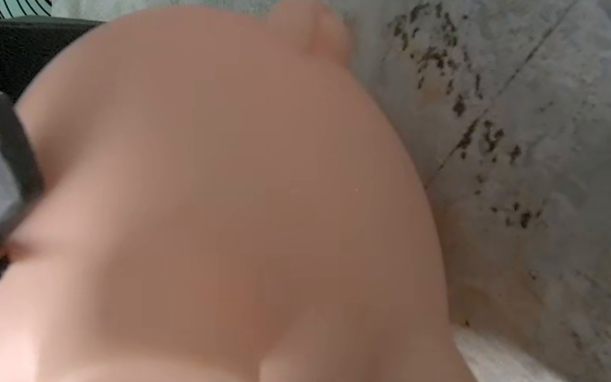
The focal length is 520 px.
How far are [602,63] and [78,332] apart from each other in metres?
0.10

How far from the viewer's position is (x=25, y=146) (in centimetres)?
6.9

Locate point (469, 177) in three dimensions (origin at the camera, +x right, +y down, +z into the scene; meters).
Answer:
(0.035, -0.003, 0.125)

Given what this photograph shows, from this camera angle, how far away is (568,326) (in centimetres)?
11.1

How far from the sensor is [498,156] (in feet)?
0.39

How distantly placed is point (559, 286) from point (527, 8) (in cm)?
5.1

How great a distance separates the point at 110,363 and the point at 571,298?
0.09 meters

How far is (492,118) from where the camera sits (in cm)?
12.0

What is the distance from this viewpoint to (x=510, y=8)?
11.6 centimetres

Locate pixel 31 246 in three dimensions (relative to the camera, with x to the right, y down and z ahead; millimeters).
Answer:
(-40, 8, 72)

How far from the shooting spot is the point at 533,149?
0.11m

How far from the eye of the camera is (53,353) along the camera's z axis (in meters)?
0.07

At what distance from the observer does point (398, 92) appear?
13.8 cm

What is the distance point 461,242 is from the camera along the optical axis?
0.13 m

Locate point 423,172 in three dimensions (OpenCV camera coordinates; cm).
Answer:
(2.7, -0.5, 13.3)
